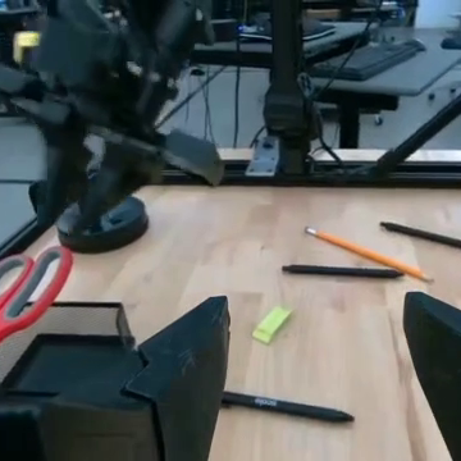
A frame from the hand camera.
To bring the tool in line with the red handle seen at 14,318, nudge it left.
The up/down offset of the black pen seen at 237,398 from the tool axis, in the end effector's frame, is 20.0 cm down.
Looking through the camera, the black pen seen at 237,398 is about 35.8 cm away.
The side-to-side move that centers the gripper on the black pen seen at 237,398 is 4.4 cm to the left.
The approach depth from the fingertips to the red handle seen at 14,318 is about 15.8 cm.
